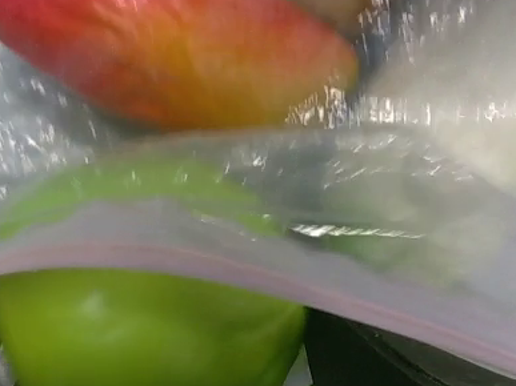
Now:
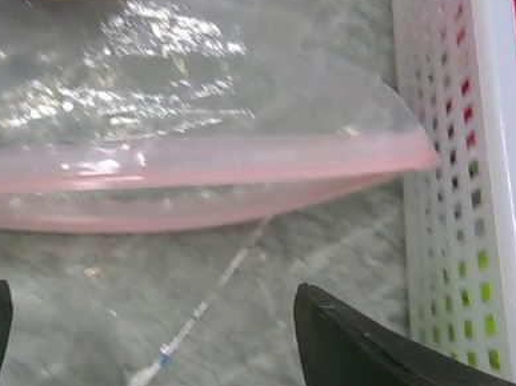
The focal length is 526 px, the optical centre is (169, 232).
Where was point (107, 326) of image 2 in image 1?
out of view
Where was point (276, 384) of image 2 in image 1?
out of view
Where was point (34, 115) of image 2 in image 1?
hidden
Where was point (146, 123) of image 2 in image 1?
hidden
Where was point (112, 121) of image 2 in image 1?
hidden
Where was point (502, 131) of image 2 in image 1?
out of view
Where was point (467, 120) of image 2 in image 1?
out of view
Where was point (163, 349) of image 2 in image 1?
out of view
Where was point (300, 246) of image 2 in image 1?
out of view
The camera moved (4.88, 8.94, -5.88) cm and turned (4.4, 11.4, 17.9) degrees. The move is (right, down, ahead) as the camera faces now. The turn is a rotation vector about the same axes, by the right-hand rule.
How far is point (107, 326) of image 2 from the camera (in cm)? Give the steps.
In image 1: out of view, so can't triangulate
Depth by eye ~ 21.6 cm
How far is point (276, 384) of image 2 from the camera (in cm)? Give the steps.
In image 1: out of view, so can't triangulate
Depth by eye ~ 22.3 cm
